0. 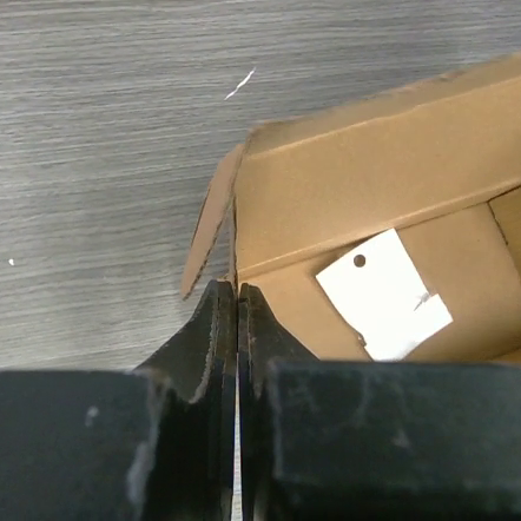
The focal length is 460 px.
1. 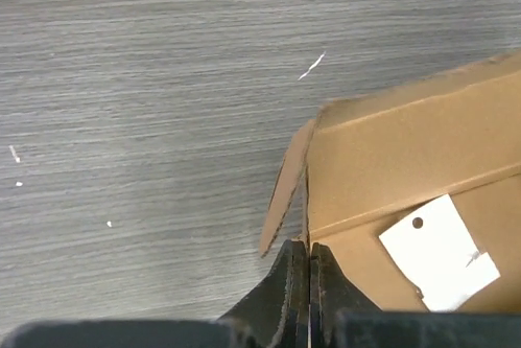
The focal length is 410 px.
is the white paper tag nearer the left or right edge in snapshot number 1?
Right.
